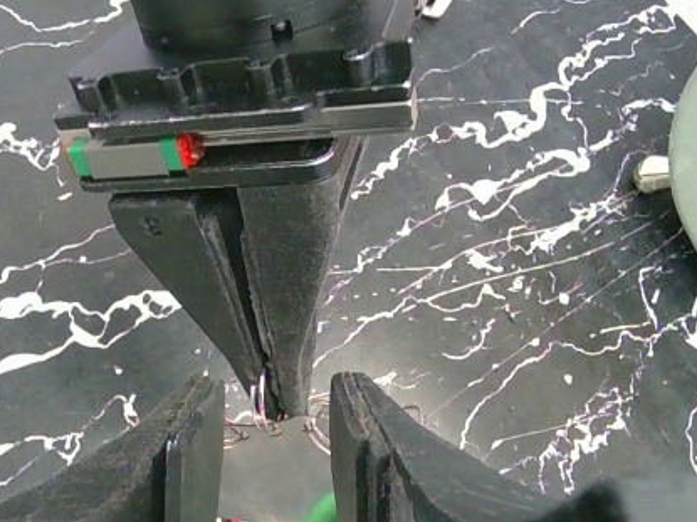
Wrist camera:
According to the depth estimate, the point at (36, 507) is 2.7 inches from the camera.
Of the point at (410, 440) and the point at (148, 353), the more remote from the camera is the point at (148, 353).
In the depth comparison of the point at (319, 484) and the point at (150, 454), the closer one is the point at (150, 454).
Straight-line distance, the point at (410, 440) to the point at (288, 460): 8.9 inches.
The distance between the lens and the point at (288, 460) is 12.3 inches.
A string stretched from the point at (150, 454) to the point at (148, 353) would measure 9.2 inches.
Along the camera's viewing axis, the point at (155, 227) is 5.9 inches out.
